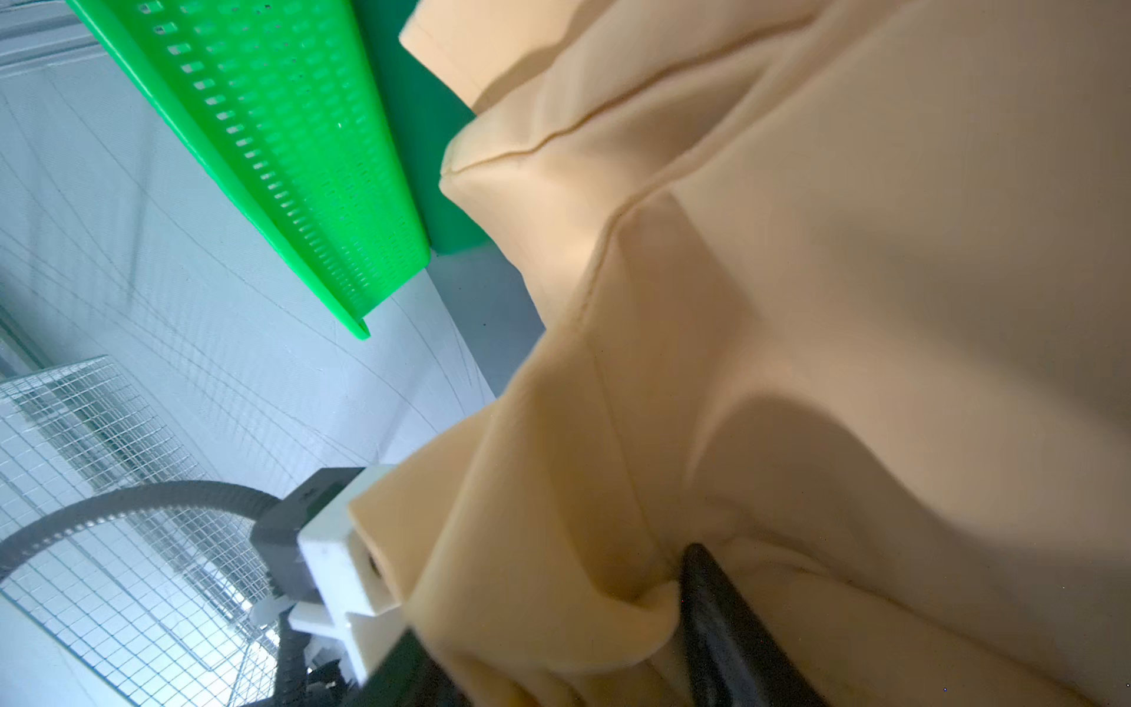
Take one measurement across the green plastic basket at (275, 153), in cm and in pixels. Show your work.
True size ~ 10.0 cm
Opposite edges: (210, 175), (364, 48)
Apparent size = sqrt((364 - 210)**2 + (175 - 48)**2) = 200 px
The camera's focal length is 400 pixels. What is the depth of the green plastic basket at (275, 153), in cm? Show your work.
Depth = focal length * true size / apparent size = 400 * 10.0 / 200 = 20.0 cm
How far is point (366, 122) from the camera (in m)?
0.242
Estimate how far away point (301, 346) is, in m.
0.507
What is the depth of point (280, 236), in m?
0.235
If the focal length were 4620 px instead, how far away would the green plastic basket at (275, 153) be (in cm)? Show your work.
Depth = focal length * true size / apparent size = 4620 * 10.0 / 200 = 231.0 cm
